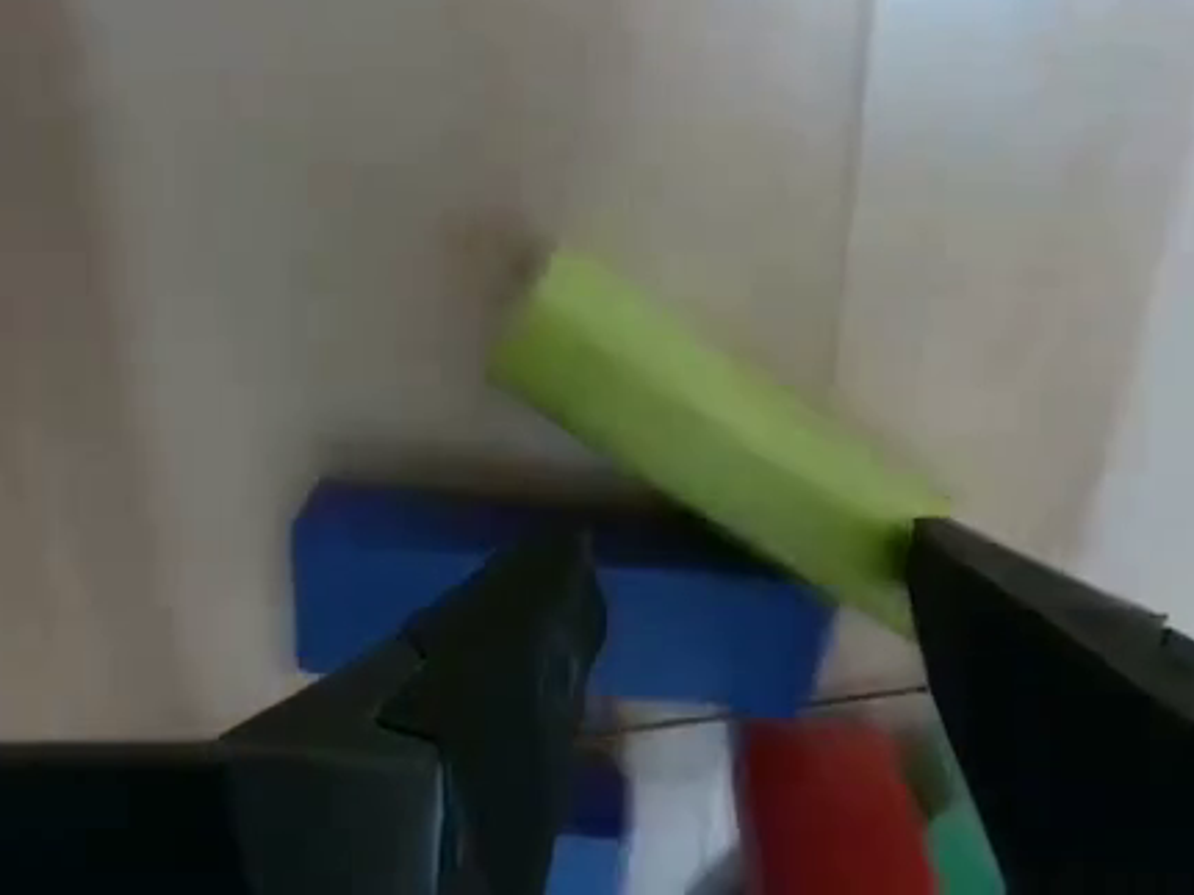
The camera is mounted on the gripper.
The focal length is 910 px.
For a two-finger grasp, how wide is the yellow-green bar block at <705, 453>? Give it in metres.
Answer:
That'd be about 0.018 metres.
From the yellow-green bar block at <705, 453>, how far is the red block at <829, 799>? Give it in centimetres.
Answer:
approx 6.7 centimetres
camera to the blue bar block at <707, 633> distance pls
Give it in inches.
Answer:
That's 5.0 inches.
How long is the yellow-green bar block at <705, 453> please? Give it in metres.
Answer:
It's about 0.056 metres long.
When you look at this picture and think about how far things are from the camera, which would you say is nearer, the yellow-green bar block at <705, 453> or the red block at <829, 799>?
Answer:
Closer: the yellow-green bar block
